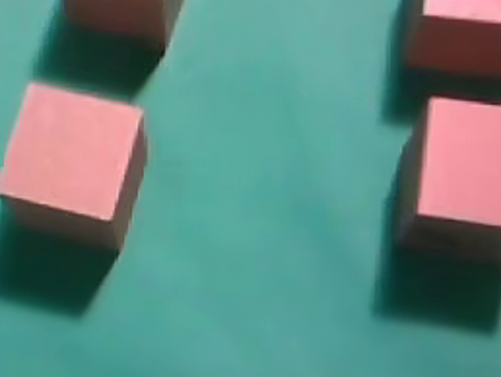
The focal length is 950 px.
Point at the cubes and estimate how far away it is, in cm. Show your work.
Position in the image: (72, 162)
Edges: (53, 234), (95, 98)
Size in the image = √((95 − 53)² + (234 − 98)²) = 142 px
Physical size ≈ 3.7 cm
Distance from the camera = focal length × physical size / size in the image = 950 × 3.7 / 142 = 24.8 cm
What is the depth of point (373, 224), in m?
0.251
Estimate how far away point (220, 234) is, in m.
0.253
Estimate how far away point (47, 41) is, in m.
0.274
